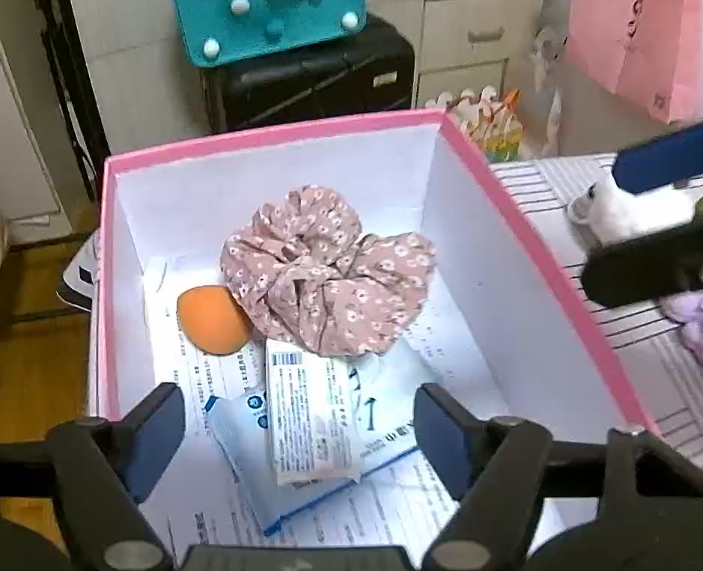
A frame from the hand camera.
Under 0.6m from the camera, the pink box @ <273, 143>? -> yep
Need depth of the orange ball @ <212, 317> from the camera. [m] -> ~0.302m
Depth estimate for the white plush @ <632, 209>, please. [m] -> ~0.352m
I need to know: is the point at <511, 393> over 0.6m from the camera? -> nope
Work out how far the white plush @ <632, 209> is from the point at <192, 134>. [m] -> ~0.900m
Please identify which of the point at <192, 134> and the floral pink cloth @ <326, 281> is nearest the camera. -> the floral pink cloth @ <326, 281>
